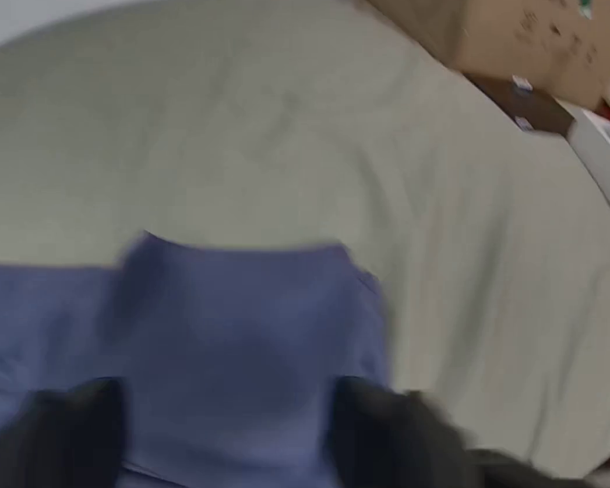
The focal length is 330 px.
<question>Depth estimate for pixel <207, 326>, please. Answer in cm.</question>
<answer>Estimated at 20.3 centimeters.</answer>
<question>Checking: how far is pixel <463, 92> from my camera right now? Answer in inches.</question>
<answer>19.1 inches from the camera.</answer>
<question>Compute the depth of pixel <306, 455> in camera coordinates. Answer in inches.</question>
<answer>Around 6.7 inches.</answer>
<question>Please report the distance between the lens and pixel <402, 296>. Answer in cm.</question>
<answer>Its depth is about 25.6 centimeters.</answer>
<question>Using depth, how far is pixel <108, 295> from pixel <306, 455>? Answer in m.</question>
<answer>Estimated: 0.177 meters.</answer>
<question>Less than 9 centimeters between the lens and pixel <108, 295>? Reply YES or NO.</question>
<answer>NO</answer>
